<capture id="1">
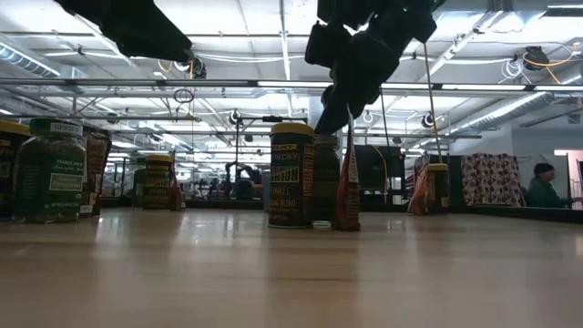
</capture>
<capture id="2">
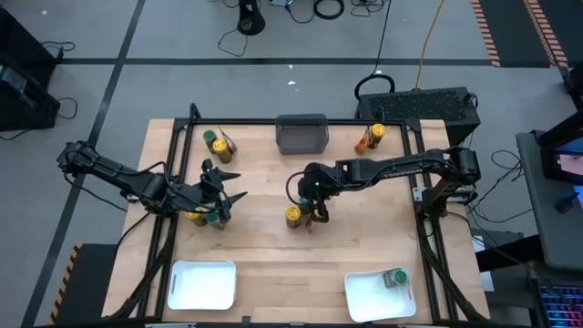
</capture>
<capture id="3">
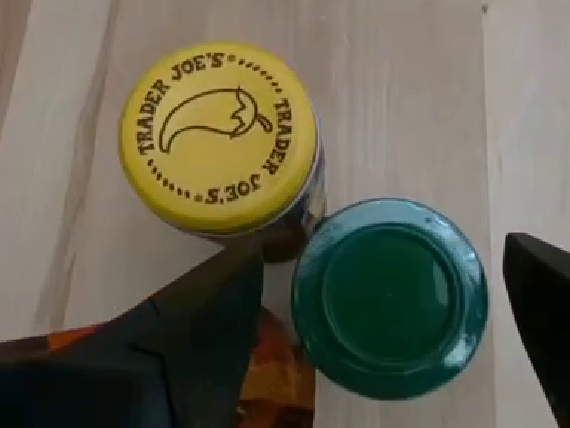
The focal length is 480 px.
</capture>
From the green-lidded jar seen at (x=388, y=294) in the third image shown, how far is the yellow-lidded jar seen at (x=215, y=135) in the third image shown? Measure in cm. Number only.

5.5

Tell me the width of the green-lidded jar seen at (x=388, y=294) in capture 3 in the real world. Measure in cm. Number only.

4.4

